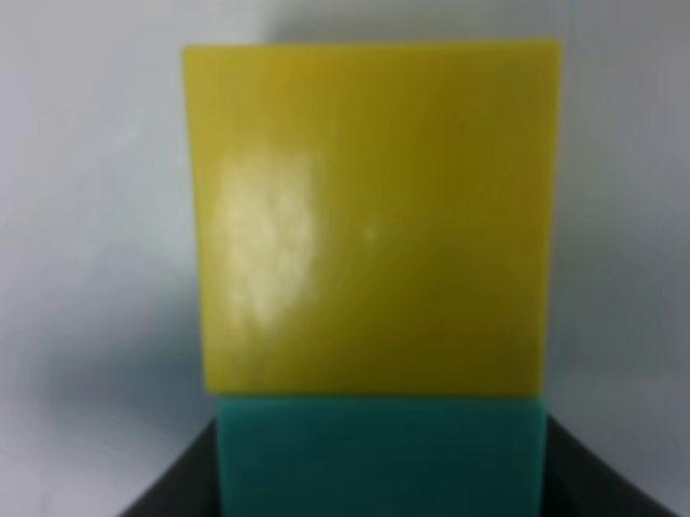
please estimate depth for point (244, 362)
Report lengths in cm. Answer in a sentence.
Answer:
The depth is 8.7 centimetres.
Tell me the distance from the viewpoint to point (63, 112). Report lengths in cm. Tell me briefly.
Answer:
10.9 centimetres, roughly.
Need depth of point (510, 211) from the camera. Report lengths in cm. Answer in a sentence.
Answer:
Its depth is about 8.0 centimetres.
Relative to the camera, is point (182, 313) farther off than point (386, 69)? Yes or no?
Answer:
yes
What distance separates point (244, 445) from the camera, in cm? Tell me briefly.
Answer:
Estimated at 8.9 centimetres.
does point (645, 204) sit further than 5 centimetres away from the lens
Yes or no?
Answer:
yes
Estimate the distance that separates point (182, 313) and point (386, 69). Report lengths in cm. Tell me briefly.
Answer:
About 6.0 centimetres, straight-line.
How far apart are point (645, 204) and point (244, 362) in real space, point to point, in cm? Tell me briefly.
Answer:
Around 6.9 centimetres, point to point.
